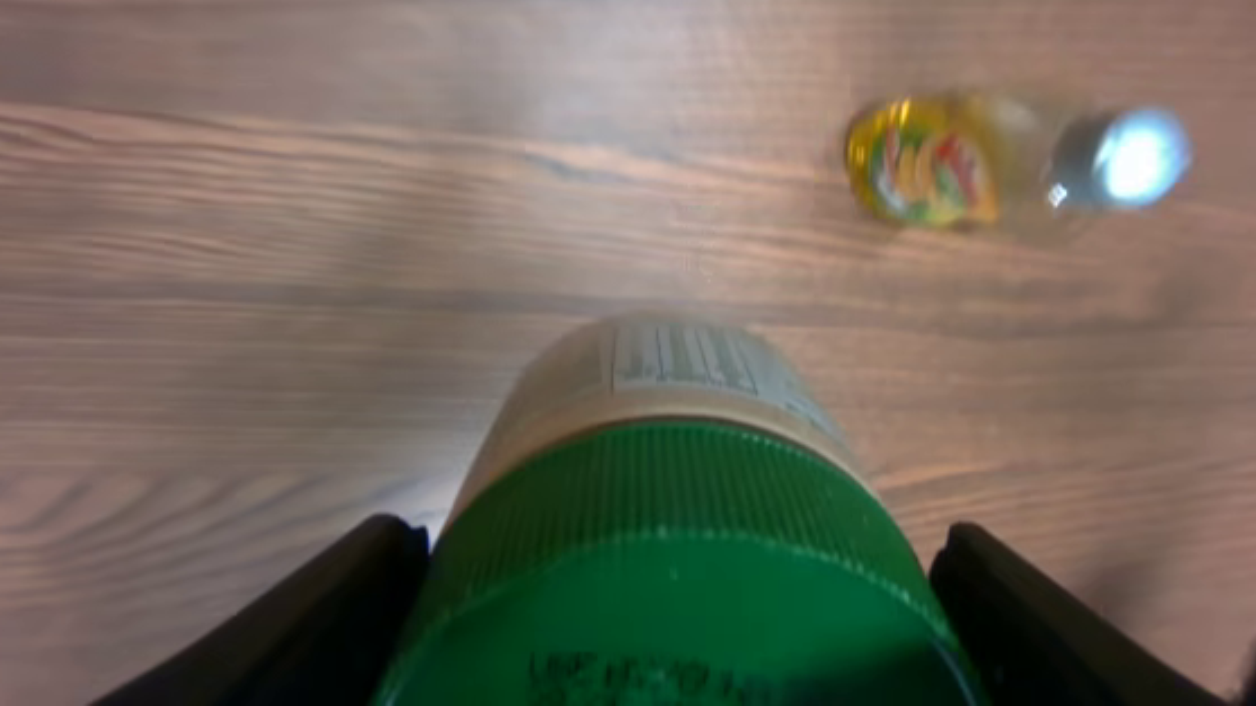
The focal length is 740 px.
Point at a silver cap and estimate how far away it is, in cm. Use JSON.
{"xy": [1124, 149], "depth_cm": 22.8}
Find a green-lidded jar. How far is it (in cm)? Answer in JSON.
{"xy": [673, 560], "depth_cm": 7.1}
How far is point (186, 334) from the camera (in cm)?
32.2
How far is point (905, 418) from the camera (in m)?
0.411
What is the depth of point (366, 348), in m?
0.340
